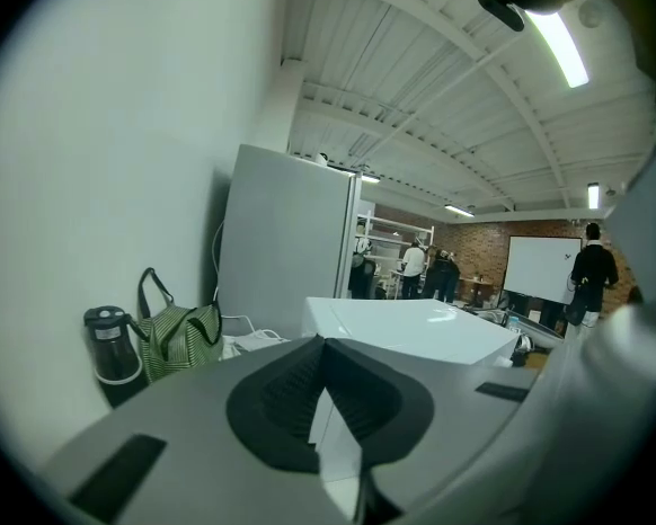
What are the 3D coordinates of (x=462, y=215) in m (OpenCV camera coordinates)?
(4.203, -1.389, 4.347)

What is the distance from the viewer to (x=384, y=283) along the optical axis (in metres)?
2.935

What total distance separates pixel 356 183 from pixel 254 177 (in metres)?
0.462

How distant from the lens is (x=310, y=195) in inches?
26.80

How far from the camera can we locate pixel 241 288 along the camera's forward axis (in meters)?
0.635

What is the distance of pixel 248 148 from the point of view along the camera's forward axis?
54.6 centimetres

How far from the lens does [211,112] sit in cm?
44.1

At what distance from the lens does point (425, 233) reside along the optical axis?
14.241 ft

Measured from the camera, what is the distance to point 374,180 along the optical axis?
3222 mm

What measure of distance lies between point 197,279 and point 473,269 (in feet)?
20.114

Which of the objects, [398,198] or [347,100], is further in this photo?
[398,198]

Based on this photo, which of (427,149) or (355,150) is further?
(355,150)

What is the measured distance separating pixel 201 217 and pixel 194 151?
0.280 meters

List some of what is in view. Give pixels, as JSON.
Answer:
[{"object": "microwave", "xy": [415, 329]}]

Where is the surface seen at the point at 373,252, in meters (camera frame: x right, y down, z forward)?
(1.241, -0.254, 4.515)

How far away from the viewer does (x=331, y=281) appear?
2.579ft

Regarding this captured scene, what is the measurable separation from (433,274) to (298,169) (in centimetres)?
297.7

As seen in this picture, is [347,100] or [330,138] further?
[330,138]
